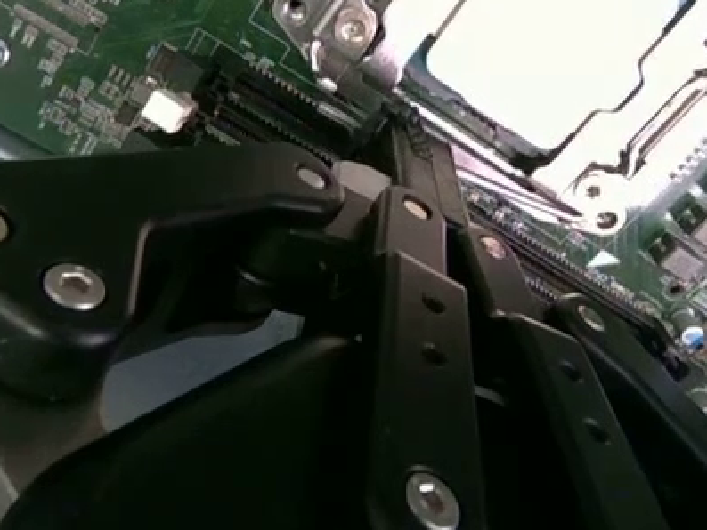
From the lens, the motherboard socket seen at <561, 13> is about 15 cm away.
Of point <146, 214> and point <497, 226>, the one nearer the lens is point <146, 214>.
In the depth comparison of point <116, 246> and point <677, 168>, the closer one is point <116, 246>.
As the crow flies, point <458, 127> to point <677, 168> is 6 cm.
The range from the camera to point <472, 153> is 17 cm.
